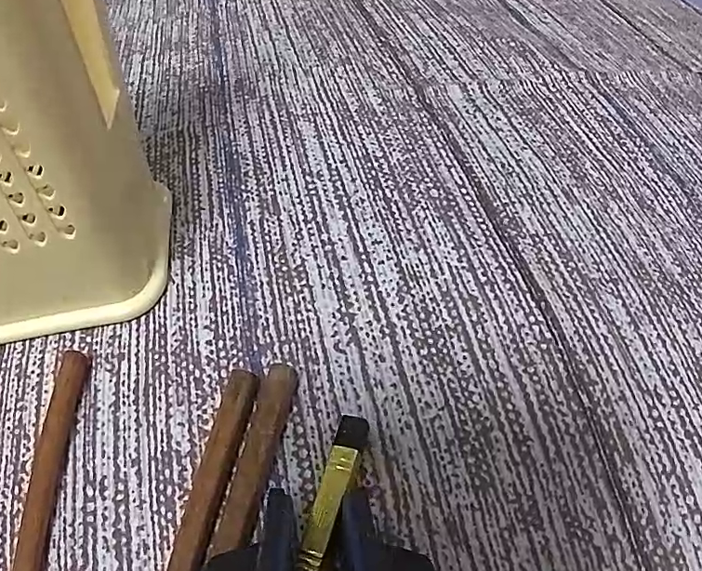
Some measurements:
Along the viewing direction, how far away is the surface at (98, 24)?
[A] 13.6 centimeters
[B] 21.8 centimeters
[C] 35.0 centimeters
[A] 13.6 centimeters
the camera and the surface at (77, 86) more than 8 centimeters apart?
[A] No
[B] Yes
[B] Yes
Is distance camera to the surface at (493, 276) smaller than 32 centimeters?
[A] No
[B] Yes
[B] Yes
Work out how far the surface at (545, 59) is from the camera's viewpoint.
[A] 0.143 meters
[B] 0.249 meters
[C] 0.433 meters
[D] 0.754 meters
[B] 0.249 meters
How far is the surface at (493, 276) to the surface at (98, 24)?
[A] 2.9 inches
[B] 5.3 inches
[B] 5.3 inches
